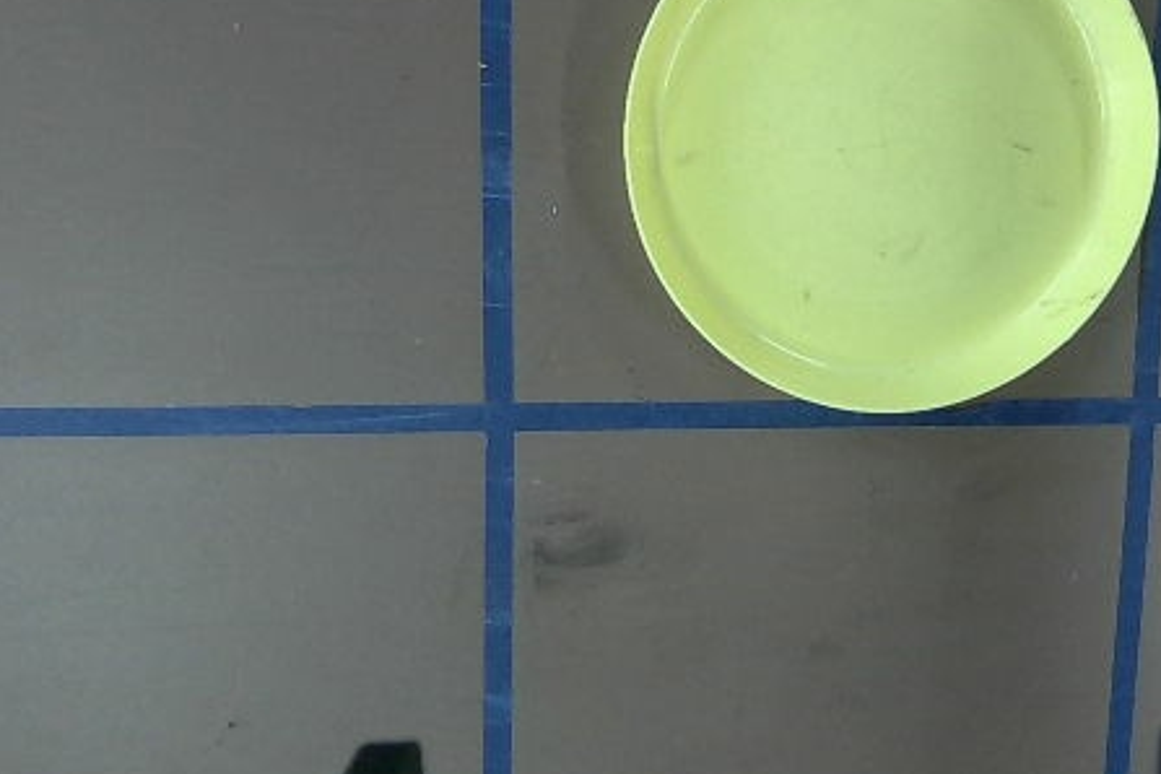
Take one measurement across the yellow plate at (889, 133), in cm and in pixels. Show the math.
Physical span ≈ 18.5 cm
Edge pixels: (627, 133), (1157, 133)
Apparent span = 1157 − 627 = 530 px
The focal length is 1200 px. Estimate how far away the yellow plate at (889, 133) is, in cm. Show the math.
Distance from the camera = focal length × physical span / apparent span = 1200 × 18.5 / 530 = 41.9 cm
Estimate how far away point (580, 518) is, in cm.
42.8
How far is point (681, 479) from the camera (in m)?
0.43
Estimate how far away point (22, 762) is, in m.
0.41
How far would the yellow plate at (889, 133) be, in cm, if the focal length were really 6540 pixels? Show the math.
Distance from the camera = focal length × physical span / apparent span = 6540 × 18.5 / 530 = 228.3 cm
